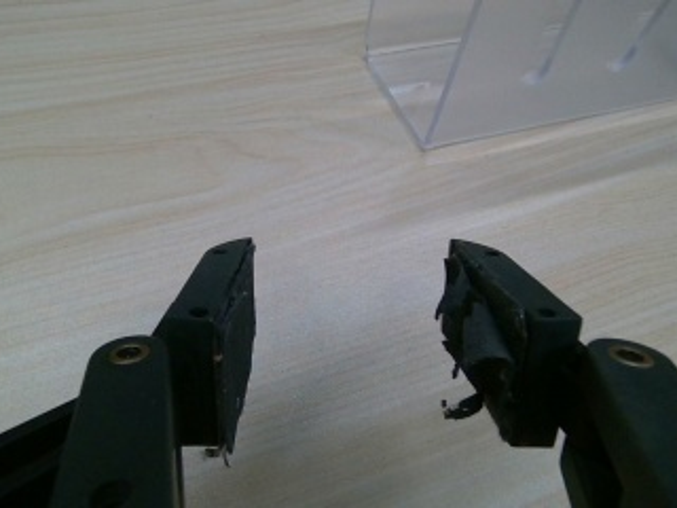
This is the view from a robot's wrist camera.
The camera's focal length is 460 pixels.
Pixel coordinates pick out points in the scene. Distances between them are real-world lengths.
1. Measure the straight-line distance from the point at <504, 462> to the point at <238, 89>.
That's roughly 16.9 cm.
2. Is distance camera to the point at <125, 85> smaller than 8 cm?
nope
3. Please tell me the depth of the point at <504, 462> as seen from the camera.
Estimated at 12.5 cm.
